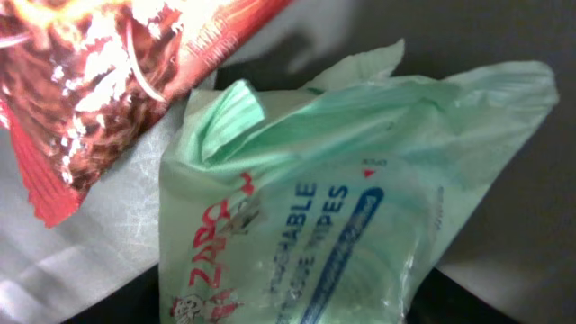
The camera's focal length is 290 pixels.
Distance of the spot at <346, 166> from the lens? 63 mm
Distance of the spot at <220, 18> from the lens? 51 mm
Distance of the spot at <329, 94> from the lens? 67 mm
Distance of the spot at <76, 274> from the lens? 98 mm
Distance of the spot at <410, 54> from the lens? 69 mm
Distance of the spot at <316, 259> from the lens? 61 mm
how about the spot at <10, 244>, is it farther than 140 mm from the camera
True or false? False
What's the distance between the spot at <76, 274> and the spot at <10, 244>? 21 mm
